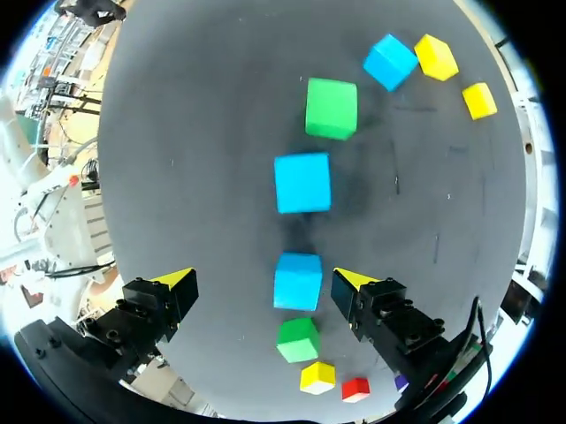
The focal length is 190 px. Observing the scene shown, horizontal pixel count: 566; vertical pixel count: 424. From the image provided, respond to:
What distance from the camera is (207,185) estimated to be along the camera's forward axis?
14.3cm

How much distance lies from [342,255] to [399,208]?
0.058 metres

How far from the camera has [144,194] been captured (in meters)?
0.159

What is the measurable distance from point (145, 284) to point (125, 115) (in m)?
0.206

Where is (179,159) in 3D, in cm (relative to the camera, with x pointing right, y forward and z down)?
(-7.9, 14.5, -4.0)

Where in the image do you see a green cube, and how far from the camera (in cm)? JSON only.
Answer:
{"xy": [332, 108], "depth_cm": 9.0}

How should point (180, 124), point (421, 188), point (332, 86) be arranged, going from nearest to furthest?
1. point (332, 86)
2. point (421, 188)
3. point (180, 124)

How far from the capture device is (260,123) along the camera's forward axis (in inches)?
5.06

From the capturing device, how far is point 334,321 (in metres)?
0.142

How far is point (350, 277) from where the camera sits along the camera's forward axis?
8.9cm

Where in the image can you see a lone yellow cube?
(317, 377)

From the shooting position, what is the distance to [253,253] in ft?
0.475

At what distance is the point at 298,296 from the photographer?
11.2cm

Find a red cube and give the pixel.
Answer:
[355,388]

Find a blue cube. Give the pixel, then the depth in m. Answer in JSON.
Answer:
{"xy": [297, 281], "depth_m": 0.110}

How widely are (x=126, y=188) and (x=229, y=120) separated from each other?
0.472 feet

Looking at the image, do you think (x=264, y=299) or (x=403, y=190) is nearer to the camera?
(x=403, y=190)

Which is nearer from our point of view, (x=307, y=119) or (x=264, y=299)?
(x=307, y=119)

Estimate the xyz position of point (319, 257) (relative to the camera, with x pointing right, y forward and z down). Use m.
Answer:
(0.035, 0.129, 0.038)

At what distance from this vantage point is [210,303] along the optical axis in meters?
0.163

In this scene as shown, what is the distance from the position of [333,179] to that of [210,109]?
0.112 metres
